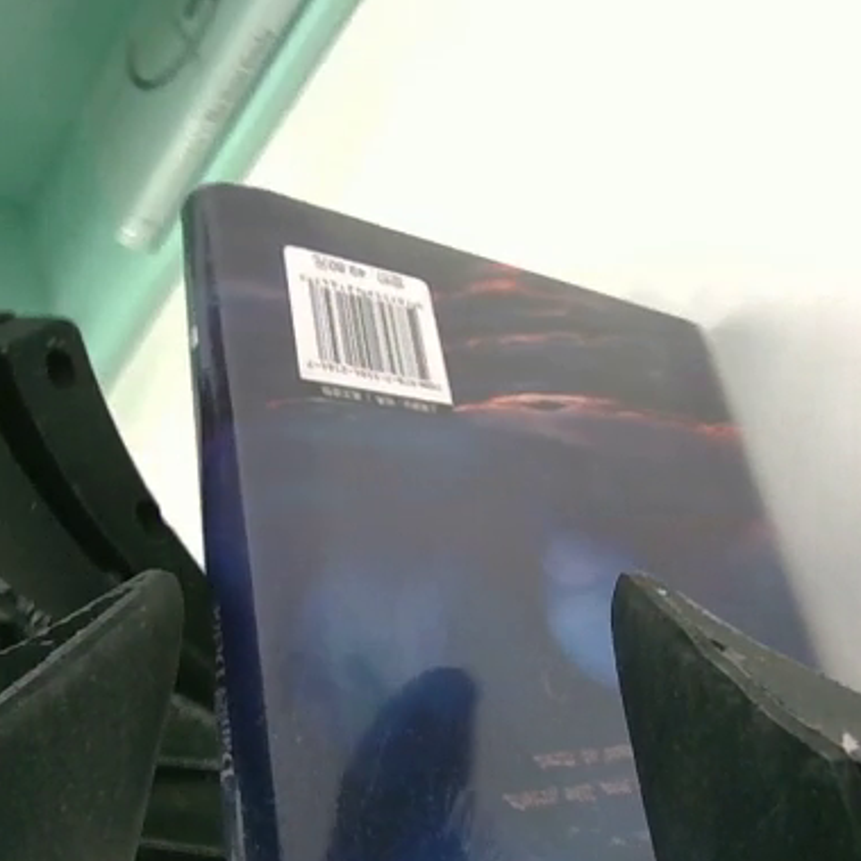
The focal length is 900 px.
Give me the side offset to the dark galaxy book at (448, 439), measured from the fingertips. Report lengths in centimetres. Probably 1 cm to the right.
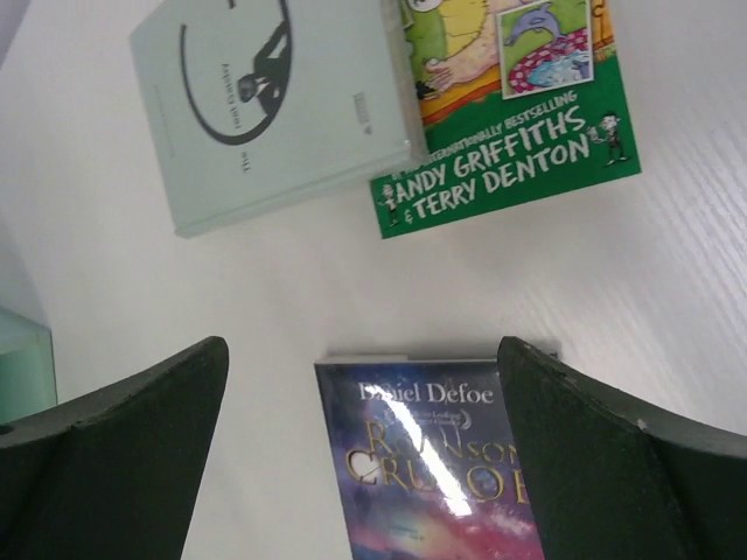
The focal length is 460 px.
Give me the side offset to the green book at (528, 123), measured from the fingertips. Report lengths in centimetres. Probably 8 cm to the right.
